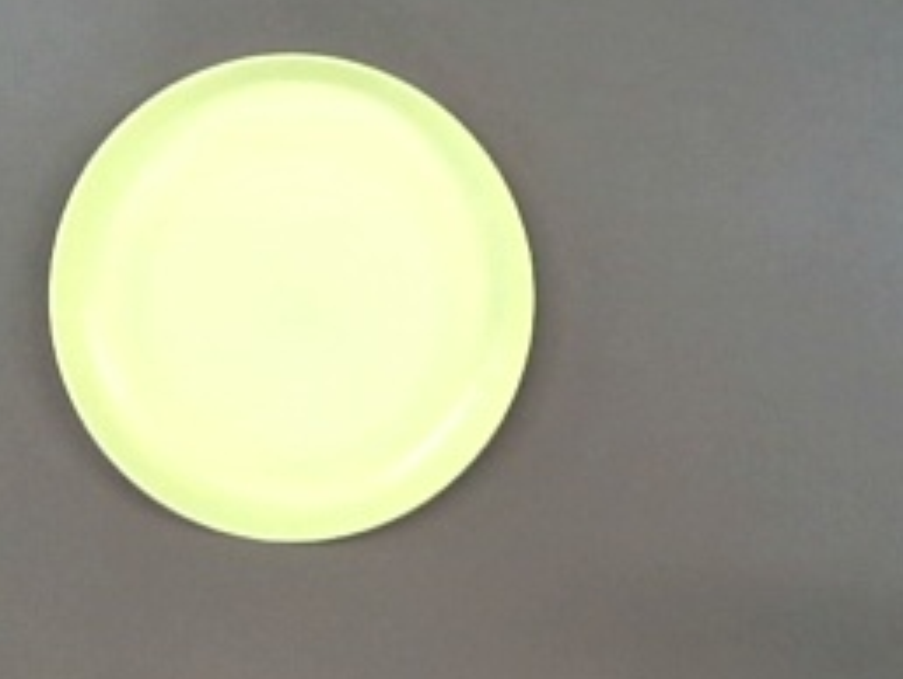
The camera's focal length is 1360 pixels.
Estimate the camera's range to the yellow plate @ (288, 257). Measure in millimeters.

525

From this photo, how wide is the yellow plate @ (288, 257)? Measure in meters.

0.186

